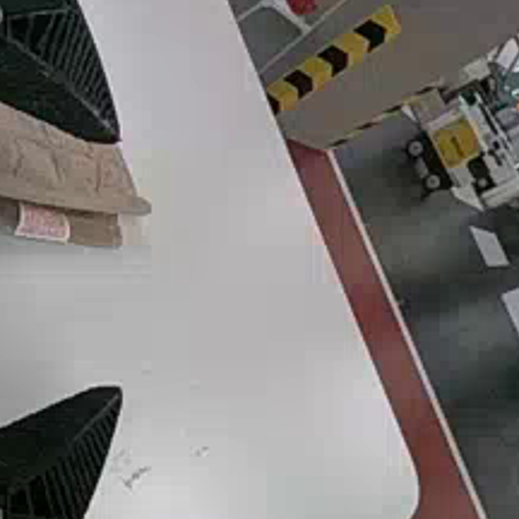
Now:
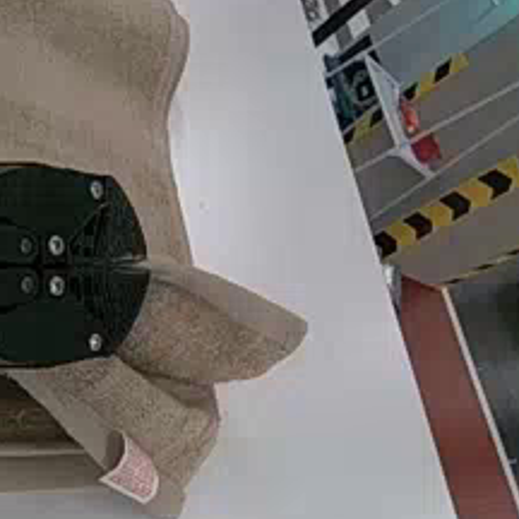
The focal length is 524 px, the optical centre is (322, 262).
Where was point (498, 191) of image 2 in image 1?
[374, 42]
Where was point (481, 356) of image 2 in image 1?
[370, 218]
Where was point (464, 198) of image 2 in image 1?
[342, 51]
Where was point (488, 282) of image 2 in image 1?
[373, 147]
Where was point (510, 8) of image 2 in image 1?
out of view
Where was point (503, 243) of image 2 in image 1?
[383, 102]
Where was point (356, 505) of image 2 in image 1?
[245, 239]
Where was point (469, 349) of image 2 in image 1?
[357, 209]
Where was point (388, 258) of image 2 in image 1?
[272, 120]
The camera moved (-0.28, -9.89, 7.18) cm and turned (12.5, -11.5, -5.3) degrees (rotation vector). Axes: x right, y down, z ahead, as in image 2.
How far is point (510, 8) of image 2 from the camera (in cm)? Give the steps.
In image 1: out of view, so can't triangulate
Depth ~ 226.2 cm
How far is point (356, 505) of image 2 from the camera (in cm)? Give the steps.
In image 1: (245, 239)
Lens distortion: small
With the camera's turn undone = (245, 239) rotated by (-12.5, 11.5, 5.3) degrees = (348, 352)
Parallax in y = 352 - 505 = -153 px
Pixels from centre = 352 - 262 = 90 px
Depth = (focal length * move down - pixels from centre * move ahead) / parallax = (524 * (-9.89) - 90 * 7.18) / (-153) = (-5182.36 - 646.2) / (-153) = -5828.56 / (-153) = 38.1 cm
